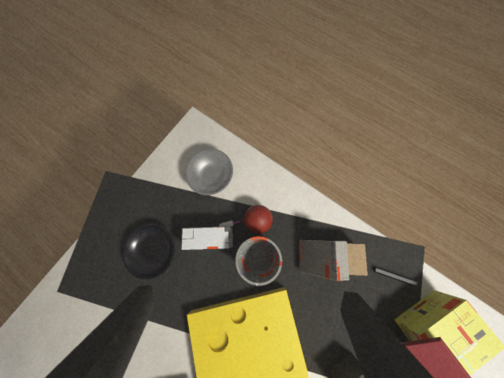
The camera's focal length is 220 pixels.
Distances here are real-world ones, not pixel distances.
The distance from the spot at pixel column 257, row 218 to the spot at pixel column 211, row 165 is 14.3 cm.
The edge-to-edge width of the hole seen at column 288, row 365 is 1.6 cm.
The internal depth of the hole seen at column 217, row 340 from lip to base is 0.7 cm.
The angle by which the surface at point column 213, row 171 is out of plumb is 90°.
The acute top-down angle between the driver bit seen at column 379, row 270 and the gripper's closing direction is 17°.
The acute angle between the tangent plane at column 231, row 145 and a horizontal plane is 0°.
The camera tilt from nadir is 13°.
